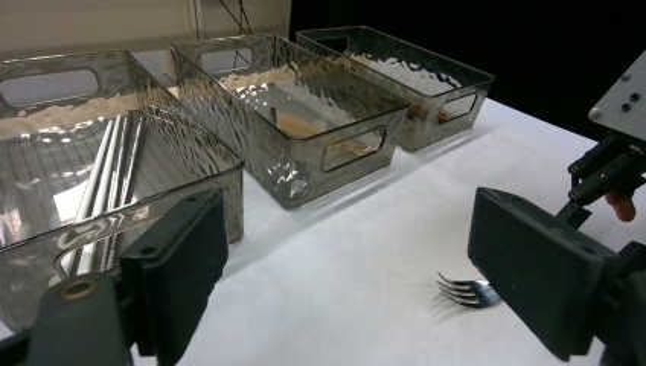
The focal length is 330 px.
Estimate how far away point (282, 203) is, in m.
0.308
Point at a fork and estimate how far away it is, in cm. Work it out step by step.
Pixel: (471, 293)
Edge pixels: (465, 306), (470, 280)
Size in the image = √((470 − 465)² + (306 − 280)²) = 26 px
Real size ≈ 2.1 cm
Distance = focal length × real size ÷ size in the image = 330 × 2.1 ÷ 26 = 26.7 cm
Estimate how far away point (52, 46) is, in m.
0.839
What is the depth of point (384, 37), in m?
0.564
